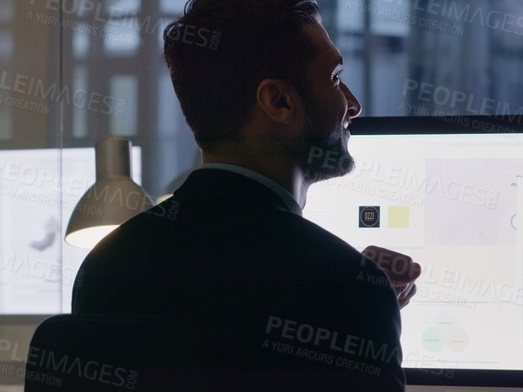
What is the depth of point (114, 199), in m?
2.389
